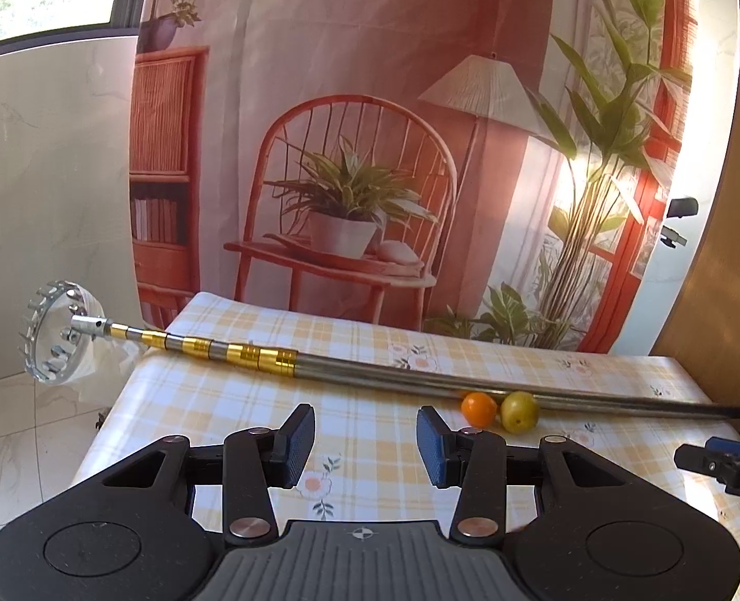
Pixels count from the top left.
Looking through the camera, the telescopic metal pole at (371, 371) is about 16.4 inches away.
From where the picture was taken, the yellow-green fruit at (519, 412) is about 14.8 inches away.
From the telescopic metal pole at (371, 371) to the yellow-green fruit at (519, 412) it is 6.6 inches.
